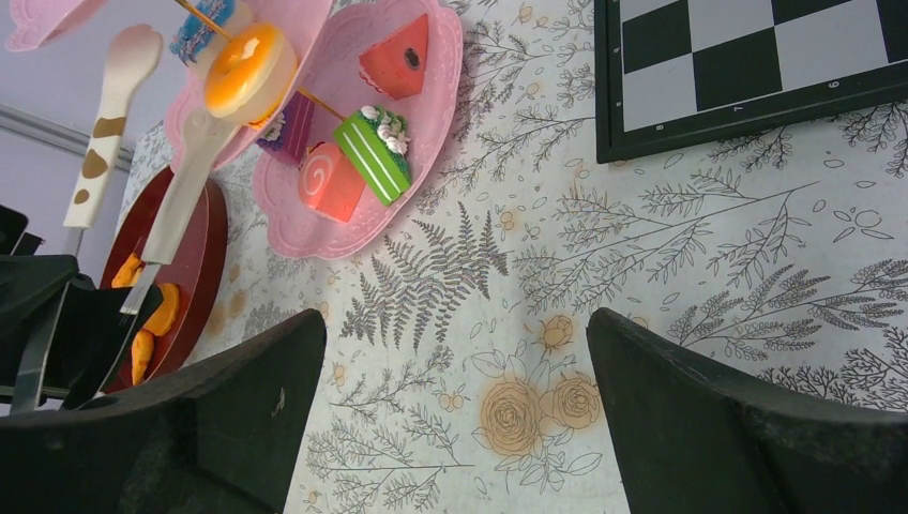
If the dark red plate seen at (199,275) were nudged away from the picture's centre line, which way would it travel, left or right?
left
Which way should the camera pan to bring the dark red plate seen at (199,275) to the middle of the frame: left or right?
left
